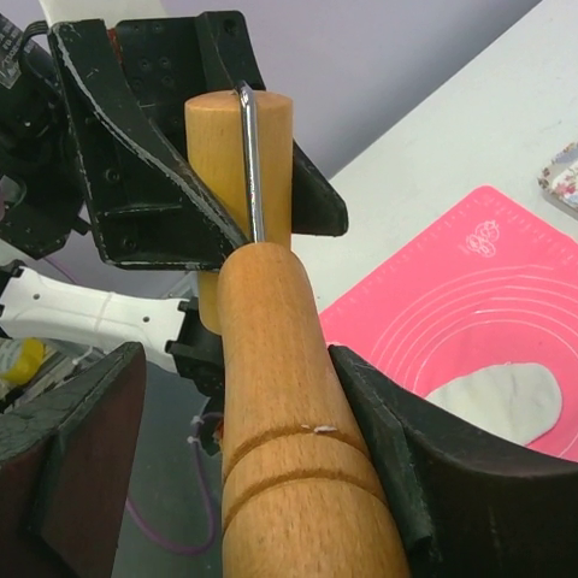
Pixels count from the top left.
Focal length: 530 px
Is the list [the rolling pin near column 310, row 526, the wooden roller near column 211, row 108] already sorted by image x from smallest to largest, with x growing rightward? no
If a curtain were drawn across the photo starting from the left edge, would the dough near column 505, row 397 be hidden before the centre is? no
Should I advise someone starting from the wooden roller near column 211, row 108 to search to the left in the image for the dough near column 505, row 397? no
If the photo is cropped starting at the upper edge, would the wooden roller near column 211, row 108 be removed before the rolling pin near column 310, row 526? yes
